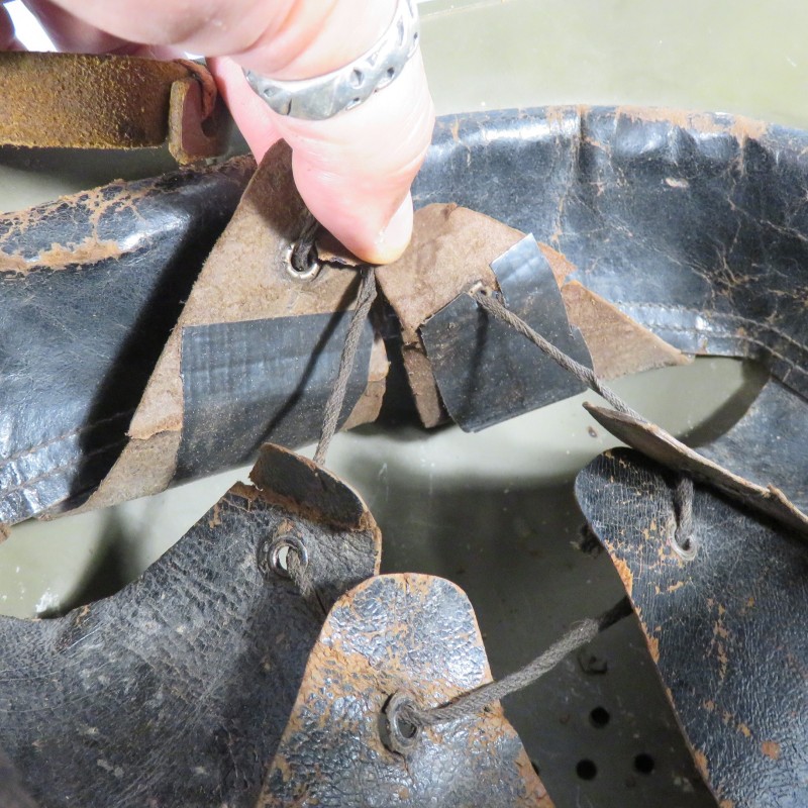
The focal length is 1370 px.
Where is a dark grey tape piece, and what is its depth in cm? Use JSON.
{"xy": [262, 386], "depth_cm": 22.3}
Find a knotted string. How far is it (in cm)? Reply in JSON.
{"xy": [517, 677], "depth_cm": 18.6}
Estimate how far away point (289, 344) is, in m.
0.224
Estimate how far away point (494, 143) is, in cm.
24.3
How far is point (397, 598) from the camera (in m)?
0.186
